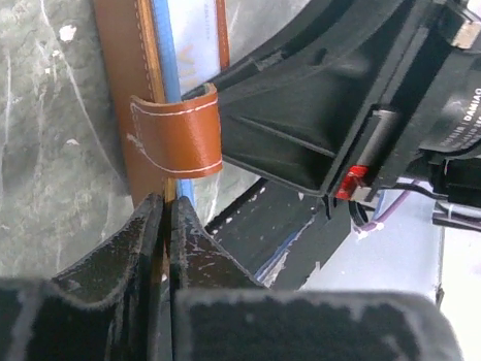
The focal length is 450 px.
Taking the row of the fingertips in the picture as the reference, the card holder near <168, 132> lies above it.
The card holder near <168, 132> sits 0.033 m from the gripper's fingertips.
